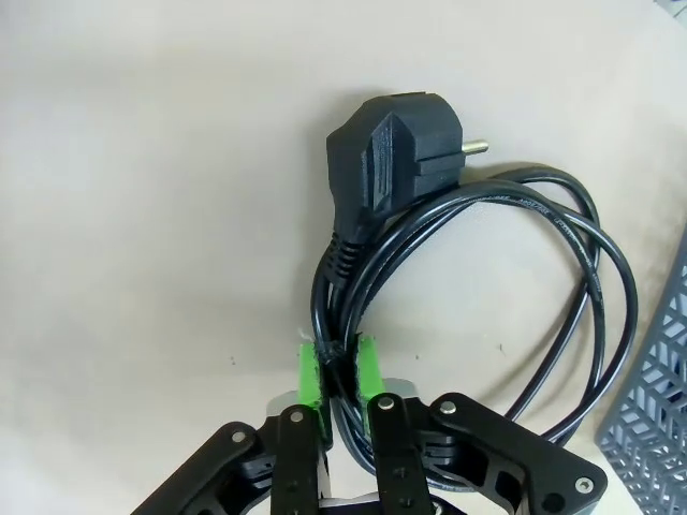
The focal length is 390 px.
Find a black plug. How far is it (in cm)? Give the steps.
Position in the image: (399, 152)
Edge pixels: (337, 129), (405, 208)
Span in the image = √((405 − 337)² + (208 − 129)²) = 104 px
True span ≈ 3.4 cm
Depth = focal length × true span ÷ span in the image = 390 × 3.4 ÷ 104 = 12.8 cm
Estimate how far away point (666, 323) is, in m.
0.18
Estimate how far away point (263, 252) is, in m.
0.15
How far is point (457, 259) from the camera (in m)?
0.16
